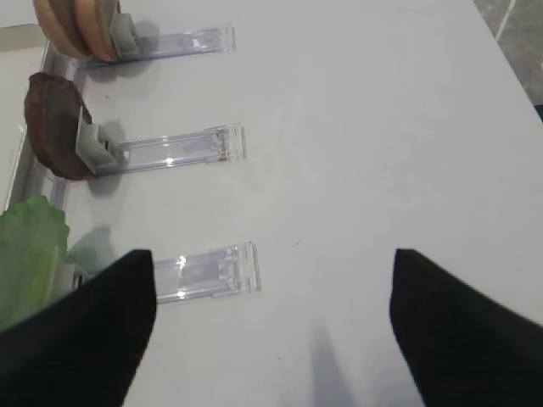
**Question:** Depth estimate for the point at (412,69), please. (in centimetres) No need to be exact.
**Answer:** About 43 cm.

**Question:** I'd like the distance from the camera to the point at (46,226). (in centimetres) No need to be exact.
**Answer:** 29 cm or so.

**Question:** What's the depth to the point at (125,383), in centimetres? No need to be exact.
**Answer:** That's 10 cm.

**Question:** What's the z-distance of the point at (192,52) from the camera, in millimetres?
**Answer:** Its depth is about 462 mm.

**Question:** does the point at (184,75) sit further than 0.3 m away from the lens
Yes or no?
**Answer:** Yes

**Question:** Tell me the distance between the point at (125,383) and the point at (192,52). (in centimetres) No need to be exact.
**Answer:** ~42 cm

